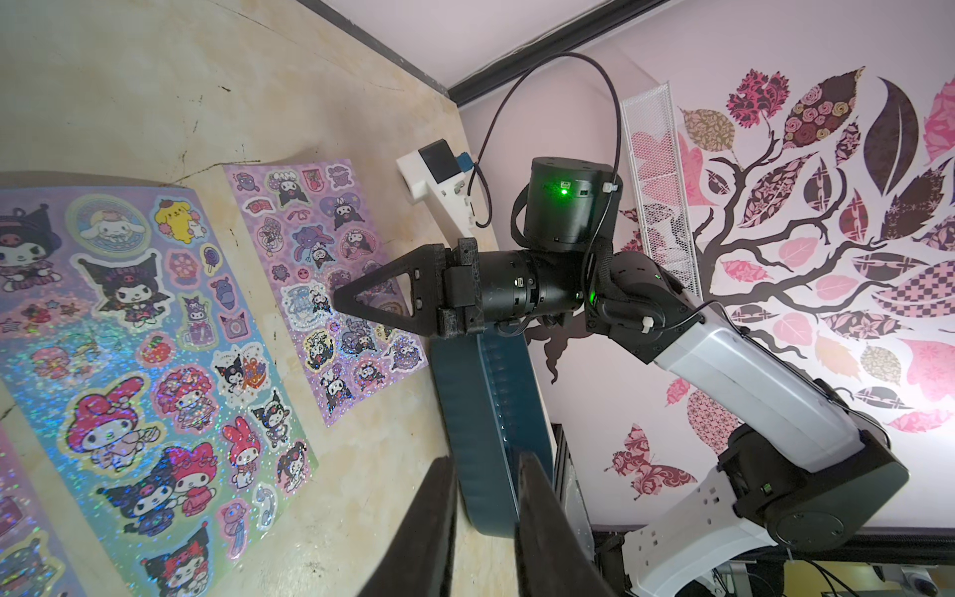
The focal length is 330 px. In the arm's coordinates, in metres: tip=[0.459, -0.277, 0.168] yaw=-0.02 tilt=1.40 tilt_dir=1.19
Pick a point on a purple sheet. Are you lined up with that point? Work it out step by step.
Purple sheet: pixel (310, 243)
Spot straight below the gripper: (182, 514)
Error right in the picture ≈ -0.001 m
Error up in the picture ≈ 0.157 m
Picture right, in the arm's axes = (cos(yaw), sin(yaw)) = (cos(-0.02), sin(-0.02)) = (1.000, -0.020)
Picture up, in the arm's axes = (-sin(yaw), cos(yaw)) = (0.020, 1.000)
Move = error right * picture right + error up * picture up = -0.001 * (1.000, -0.020) + 0.157 * (0.020, 1.000) = (0.002, 0.157) m
New position = tip + move = (0.459, -0.277) + (0.002, 0.157) = (0.461, -0.120) m
Distance to move = sqrt(0.002^2 + 0.157^2) = 0.157 m
Lined up (within 0.02 m)? 0.157 >= 0.02, so no
